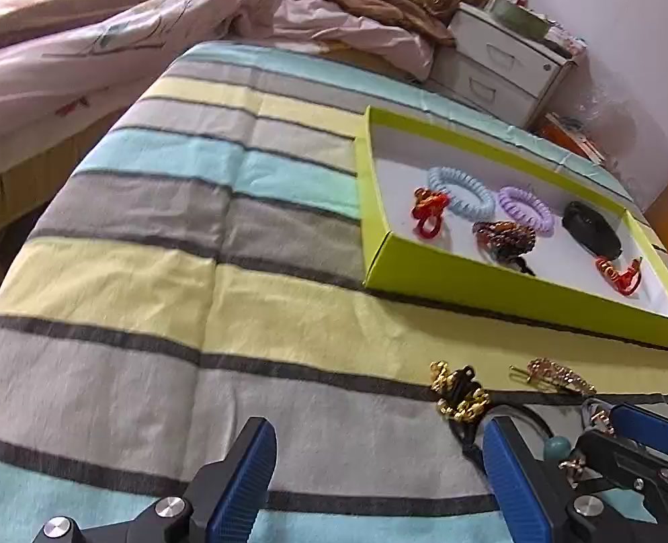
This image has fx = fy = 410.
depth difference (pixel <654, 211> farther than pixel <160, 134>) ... 41 in
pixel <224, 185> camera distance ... 9 in
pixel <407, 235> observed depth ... 9 in
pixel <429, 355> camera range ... 7 in
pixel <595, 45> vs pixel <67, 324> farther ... pixel <595, 45>
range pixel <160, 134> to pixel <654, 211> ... 68 in
